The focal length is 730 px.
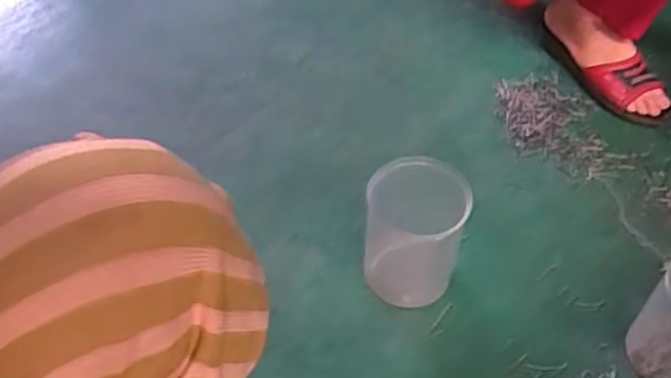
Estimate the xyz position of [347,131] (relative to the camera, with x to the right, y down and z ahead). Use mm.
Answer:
(18, -77, 997)

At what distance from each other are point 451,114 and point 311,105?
0.644 ft

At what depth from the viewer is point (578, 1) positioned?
0.979 metres

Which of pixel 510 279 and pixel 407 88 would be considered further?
pixel 407 88

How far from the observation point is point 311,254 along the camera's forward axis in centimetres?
85.0

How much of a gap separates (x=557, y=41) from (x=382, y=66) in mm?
263

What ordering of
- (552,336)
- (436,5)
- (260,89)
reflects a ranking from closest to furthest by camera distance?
(552,336) → (260,89) → (436,5)

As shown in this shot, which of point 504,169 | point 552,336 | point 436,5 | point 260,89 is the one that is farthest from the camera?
point 436,5

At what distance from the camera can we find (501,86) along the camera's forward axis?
1.000 m

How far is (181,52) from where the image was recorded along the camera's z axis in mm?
1078

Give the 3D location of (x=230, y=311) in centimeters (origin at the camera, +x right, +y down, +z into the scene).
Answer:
(-5.4, 6.4, 39.6)

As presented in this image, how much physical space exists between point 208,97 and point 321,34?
22.4 centimetres

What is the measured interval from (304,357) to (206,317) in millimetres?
395

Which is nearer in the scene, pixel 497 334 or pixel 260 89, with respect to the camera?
pixel 497 334

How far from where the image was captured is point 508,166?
93.0 centimetres

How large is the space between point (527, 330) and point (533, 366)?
0.147ft

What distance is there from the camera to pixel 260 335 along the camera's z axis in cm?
42.2

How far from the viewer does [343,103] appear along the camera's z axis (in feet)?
3.406

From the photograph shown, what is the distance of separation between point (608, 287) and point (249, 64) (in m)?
0.585

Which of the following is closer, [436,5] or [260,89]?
[260,89]

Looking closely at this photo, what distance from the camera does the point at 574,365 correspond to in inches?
29.27

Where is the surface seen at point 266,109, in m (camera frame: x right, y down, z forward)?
(-0.090, -0.107, 1.009)

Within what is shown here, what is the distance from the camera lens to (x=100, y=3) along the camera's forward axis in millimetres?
1163
